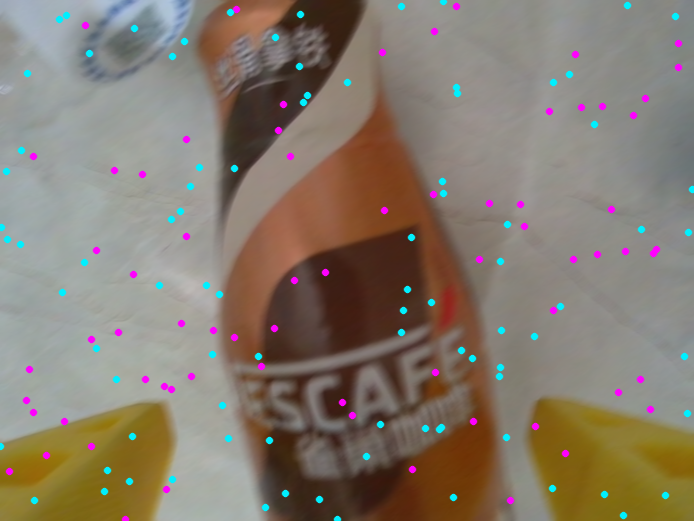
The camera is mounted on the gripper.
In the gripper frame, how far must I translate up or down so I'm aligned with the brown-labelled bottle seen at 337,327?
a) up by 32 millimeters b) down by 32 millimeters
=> a) up by 32 millimeters
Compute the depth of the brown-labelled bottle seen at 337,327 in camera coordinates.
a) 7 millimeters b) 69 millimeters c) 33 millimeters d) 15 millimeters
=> b) 69 millimeters
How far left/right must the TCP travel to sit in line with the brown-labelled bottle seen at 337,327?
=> left by 2 millimeters
